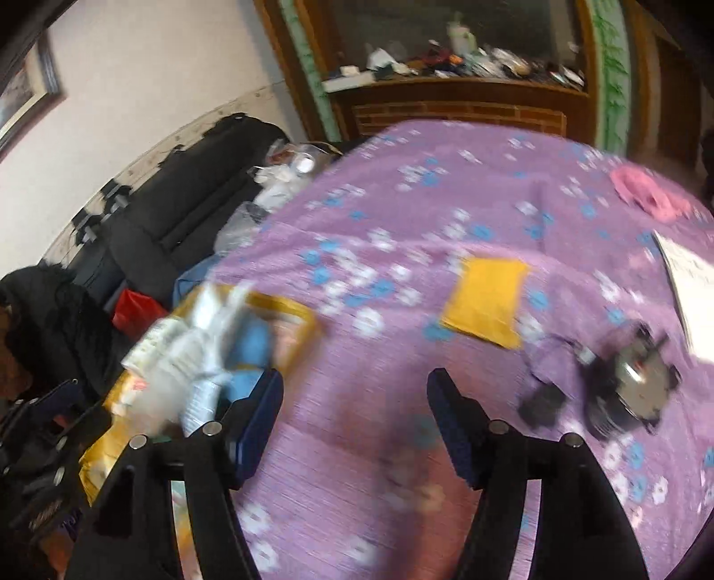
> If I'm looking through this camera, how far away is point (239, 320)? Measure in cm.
20.0 cm
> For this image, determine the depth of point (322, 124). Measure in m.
1.427 m
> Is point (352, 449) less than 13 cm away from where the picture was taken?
no
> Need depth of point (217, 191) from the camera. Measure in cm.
101.4 cm
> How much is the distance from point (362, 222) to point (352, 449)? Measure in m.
0.271 m
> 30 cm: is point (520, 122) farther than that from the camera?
yes
